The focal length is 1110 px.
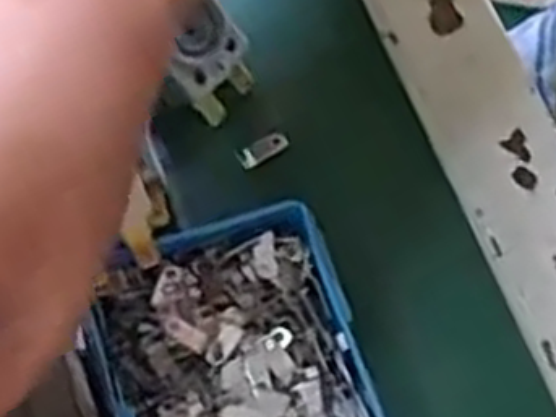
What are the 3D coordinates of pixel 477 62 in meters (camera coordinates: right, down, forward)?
(0.064, -0.047, 0.368)

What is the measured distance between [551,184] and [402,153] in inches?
1.84

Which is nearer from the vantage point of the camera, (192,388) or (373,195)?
(192,388)

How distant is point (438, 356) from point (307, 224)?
0.07 metres

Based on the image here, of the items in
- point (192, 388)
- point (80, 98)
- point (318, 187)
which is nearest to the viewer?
point (80, 98)

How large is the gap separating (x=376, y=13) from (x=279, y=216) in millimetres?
92

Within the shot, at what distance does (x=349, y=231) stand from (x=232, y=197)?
39 mm

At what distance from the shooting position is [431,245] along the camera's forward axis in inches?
14.14

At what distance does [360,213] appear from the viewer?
0.36m

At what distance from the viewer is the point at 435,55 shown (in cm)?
37.0

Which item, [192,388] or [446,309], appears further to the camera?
[446,309]

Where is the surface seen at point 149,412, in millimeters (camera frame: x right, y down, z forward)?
(-35, 56, 304)

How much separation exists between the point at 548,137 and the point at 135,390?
0.15m

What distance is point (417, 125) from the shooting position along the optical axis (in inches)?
14.09

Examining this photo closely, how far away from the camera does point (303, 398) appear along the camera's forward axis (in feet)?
1.01

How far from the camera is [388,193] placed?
0.36m

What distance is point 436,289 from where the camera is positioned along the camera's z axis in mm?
359

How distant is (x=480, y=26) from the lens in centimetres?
37.6

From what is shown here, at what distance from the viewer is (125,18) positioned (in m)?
0.24

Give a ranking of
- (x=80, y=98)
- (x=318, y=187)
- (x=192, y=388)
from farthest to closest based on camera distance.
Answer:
1. (x=318, y=187)
2. (x=192, y=388)
3. (x=80, y=98)

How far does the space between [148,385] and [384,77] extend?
0.416ft

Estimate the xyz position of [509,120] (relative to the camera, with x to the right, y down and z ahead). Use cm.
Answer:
(7.3, -2.7, 36.0)
